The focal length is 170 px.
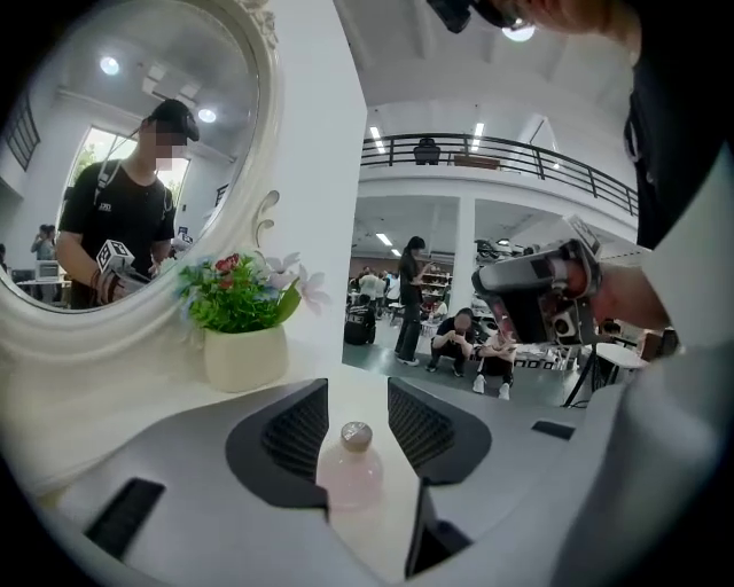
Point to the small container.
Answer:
[351, 475]

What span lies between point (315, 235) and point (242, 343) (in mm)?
392

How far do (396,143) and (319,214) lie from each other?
124.57 inches

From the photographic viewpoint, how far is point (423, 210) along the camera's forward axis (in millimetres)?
2681

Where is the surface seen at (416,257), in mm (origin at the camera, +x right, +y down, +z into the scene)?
(633, -454, 2037)

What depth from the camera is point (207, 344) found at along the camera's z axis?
17.9cm

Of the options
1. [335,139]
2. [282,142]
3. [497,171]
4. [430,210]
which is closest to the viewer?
[282,142]

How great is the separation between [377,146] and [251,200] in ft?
10.928

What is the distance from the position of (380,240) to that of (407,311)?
2431mm

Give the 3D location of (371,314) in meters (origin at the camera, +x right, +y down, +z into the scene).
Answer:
(0.090, 0.308, 2.600)

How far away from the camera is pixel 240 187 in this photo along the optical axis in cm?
23.4

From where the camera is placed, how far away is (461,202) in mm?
1962

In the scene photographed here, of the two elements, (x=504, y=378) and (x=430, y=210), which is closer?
(x=504, y=378)

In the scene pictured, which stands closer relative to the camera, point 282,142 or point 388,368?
point 282,142

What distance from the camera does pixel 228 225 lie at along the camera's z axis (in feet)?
0.749

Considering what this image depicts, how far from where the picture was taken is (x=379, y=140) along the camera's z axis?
2.468 m

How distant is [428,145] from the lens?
2317 millimetres

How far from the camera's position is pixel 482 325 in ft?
7.127
